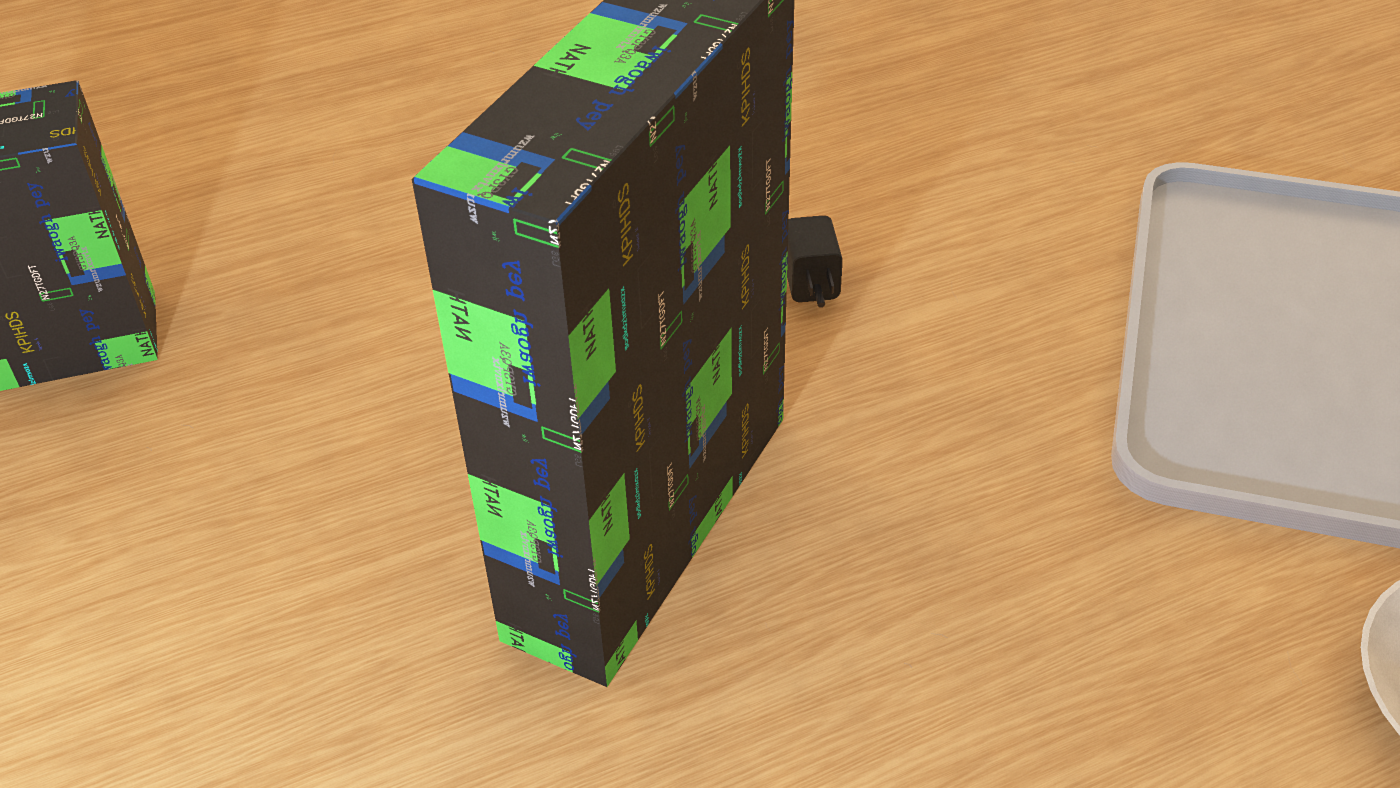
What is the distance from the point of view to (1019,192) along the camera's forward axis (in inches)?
39.02

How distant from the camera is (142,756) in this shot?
0.696m

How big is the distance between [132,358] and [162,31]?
388 mm

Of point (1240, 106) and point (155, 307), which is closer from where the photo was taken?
point (155, 307)

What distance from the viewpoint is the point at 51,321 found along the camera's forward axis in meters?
0.851

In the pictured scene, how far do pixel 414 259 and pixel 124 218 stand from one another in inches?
6.85

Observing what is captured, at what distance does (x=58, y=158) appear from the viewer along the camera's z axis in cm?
78.4

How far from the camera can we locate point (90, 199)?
805mm

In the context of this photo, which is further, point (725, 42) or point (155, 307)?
point (155, 307)

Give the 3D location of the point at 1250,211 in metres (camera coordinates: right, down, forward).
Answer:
(0.356, -0.118, 0.967)

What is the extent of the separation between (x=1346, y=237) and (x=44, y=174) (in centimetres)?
77.1

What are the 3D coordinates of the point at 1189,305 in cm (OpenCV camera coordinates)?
(29.6, -5.3, 90.2)

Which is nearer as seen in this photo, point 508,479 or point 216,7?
point 508,479

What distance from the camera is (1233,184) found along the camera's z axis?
0.983m

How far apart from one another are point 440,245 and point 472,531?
265 mm

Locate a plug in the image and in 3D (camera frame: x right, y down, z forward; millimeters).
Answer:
(813,260), at (68, -80, 893)

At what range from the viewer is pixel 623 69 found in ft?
1.935

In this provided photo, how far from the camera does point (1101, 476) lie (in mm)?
809
